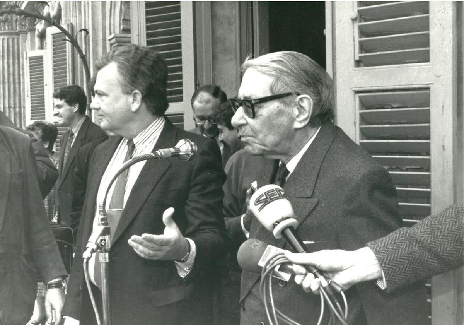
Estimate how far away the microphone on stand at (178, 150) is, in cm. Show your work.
Opposite edges: (155, 158), (192, 141)
True span ≈ 13.6 cm
Apparent span = √((192 - 155)² + (158 - 141)²) = 41 px
Focal length ≈ 670 px
Distance from the camera = focal length × true span / apparent span = 670 × 13.6 / 41 = 222.2 cm
